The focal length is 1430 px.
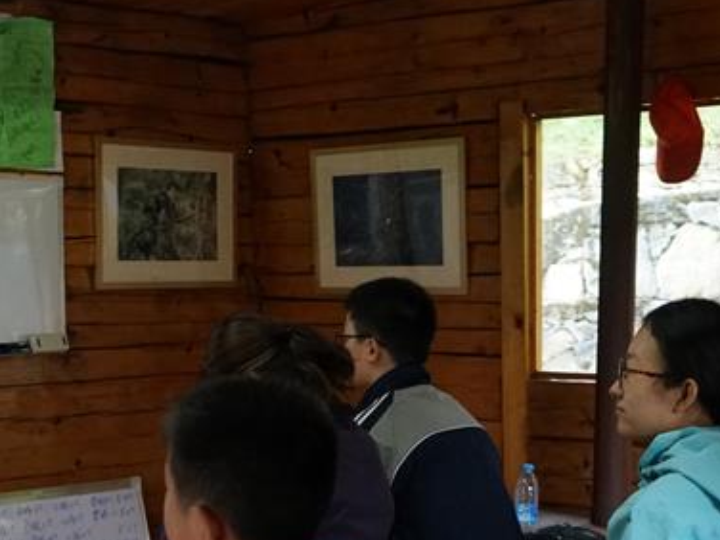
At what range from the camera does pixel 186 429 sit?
1.81m

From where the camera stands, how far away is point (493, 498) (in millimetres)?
3155

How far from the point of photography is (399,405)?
3.25 m

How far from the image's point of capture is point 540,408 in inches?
206

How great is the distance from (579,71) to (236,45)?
161cm

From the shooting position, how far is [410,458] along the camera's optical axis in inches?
123

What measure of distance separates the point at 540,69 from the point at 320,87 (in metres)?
1.03

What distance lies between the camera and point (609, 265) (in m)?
4.75

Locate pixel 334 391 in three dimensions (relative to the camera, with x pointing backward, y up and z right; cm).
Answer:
(-314, -27, -6)

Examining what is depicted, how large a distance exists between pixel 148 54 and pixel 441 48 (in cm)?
117

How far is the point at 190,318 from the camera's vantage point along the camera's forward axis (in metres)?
5.86

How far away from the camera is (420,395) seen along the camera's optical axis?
3.26 meters

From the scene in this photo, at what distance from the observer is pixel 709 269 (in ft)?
16.3

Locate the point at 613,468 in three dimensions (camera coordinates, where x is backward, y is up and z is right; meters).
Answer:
(-4.81, -0.66, 0.84)

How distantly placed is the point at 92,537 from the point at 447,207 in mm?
1824

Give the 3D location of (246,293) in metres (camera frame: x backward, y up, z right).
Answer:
(-6.10, -0.10, -0.49)

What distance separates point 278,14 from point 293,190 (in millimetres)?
718
